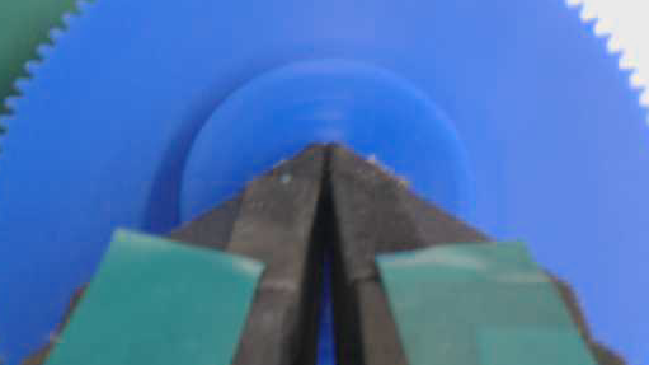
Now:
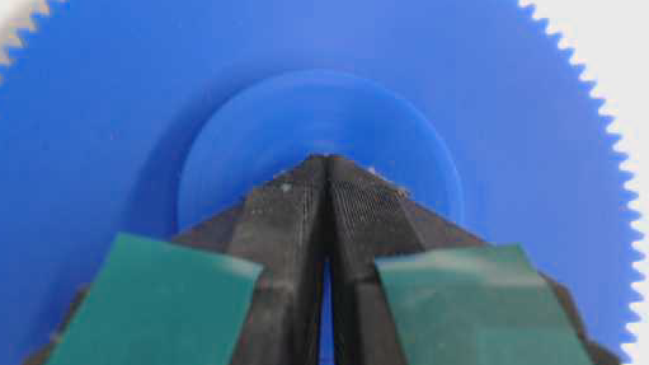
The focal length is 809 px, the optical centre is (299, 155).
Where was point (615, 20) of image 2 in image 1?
out of view
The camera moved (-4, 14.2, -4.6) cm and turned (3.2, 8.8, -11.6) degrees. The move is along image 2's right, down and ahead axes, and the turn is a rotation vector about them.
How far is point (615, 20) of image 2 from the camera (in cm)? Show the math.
Same point in image 1: out of view, so can't triangulate
Depth by eye ≈ 16.8 cm
